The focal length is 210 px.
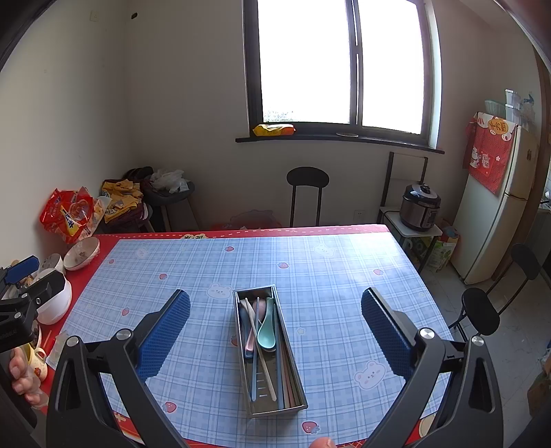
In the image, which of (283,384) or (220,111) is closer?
(283,384)

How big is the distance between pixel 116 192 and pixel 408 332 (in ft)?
4.329

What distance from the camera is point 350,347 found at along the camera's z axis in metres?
0.365

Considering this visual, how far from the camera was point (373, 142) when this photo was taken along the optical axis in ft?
4.033

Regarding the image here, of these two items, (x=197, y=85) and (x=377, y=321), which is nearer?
(x=377, y=321)

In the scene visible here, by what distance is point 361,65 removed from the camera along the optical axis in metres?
1.026

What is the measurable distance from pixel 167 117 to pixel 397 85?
1650 millimetres

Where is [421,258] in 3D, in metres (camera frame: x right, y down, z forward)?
(1.204, 0.236, 1.414)

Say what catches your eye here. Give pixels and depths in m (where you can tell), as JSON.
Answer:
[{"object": "teal spoon", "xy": [267, 331], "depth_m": 0.393}, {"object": "fridge", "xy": [496, 203]}, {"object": "rice cooker", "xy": [422, 207], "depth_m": 1.075}, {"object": "blue checked table mat", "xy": [214, 269], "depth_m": 0.579}, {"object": "narrow metal utensil tray", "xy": [291, 379], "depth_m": 0.319}]

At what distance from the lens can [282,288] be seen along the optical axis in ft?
1.693

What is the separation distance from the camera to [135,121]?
109.2 cm

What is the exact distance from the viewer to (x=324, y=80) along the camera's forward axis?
3.691 feet

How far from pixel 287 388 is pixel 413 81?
1926 millimetres

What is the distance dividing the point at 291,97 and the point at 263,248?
3.561 feet

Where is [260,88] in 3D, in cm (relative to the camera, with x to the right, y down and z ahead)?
(-8.7, -89.0, 112.6)

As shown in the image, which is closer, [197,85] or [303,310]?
[303,310]

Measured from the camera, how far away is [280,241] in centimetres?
67.7

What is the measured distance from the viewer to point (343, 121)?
1288mm
